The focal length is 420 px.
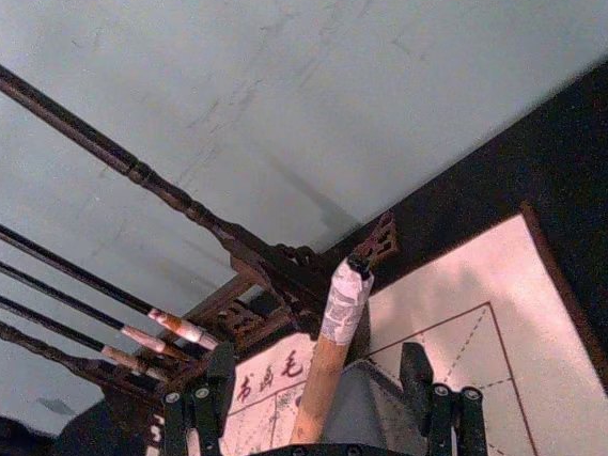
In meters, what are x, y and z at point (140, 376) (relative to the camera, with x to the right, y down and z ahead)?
(-0.167, 0.152, 0.428)

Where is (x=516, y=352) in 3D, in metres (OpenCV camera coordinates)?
(0.116, 0.068, 0.231)

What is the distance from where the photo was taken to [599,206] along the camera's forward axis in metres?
0.24

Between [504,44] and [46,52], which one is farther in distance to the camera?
[46,52]

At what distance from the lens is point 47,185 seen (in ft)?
1.38

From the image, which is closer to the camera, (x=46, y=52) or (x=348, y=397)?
(x=348, y=397)

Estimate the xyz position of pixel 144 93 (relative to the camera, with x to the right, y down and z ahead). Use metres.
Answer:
(-0.132, -0.111, 0.344)

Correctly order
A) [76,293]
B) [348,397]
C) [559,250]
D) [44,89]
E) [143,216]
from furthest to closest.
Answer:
1. [76,293]
2. [143,216]
3. [44,89]
4. [559,250]
5. [348,397]

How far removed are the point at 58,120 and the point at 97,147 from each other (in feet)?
0.08

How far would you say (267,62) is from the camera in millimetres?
320

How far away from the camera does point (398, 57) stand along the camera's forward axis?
312 mm

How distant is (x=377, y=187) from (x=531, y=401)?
0.23 m

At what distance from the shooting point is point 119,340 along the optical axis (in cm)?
62.2

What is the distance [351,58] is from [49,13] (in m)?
0.23

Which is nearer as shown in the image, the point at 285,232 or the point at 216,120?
the point at 216,120

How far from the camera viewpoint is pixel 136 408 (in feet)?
1.39

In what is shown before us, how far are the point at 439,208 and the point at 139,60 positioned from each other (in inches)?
10.57

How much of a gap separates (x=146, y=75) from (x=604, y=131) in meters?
0.33

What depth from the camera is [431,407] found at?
13.8 cm

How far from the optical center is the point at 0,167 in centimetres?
40.8

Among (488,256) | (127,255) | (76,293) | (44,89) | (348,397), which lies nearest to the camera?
(348,397)

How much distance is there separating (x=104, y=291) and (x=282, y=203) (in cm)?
18.2

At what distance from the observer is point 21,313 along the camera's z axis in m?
0.33
